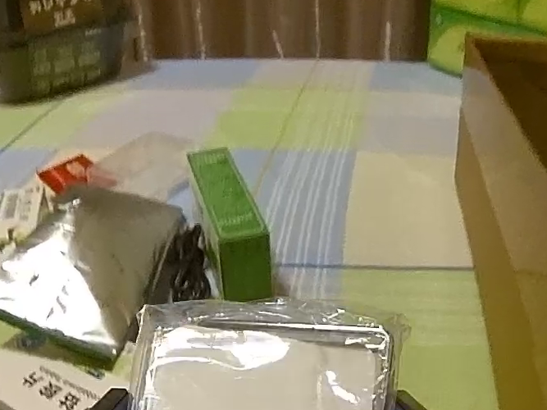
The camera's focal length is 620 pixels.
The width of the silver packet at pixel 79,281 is 0.08 meters.
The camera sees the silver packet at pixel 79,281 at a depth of 0.31 meters.
